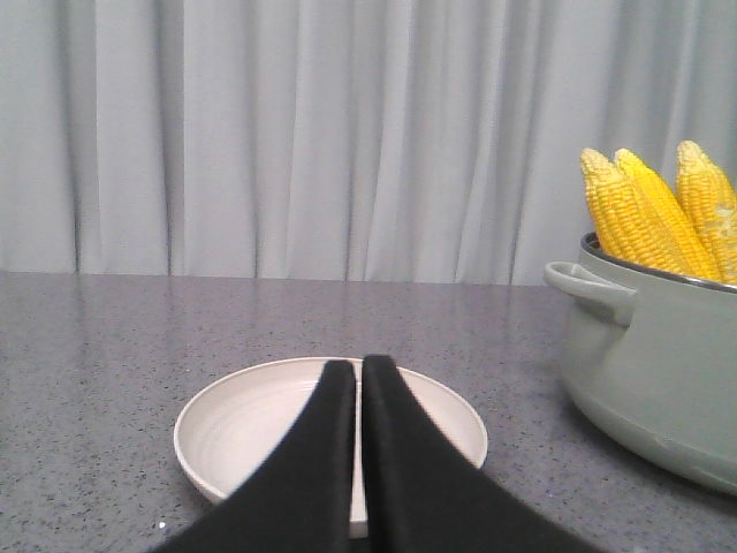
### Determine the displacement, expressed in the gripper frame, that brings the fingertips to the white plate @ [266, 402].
2.5 inches to the left, 7.4 inches down and 9.9 inches forward to reach the white plate @ [266, 402].

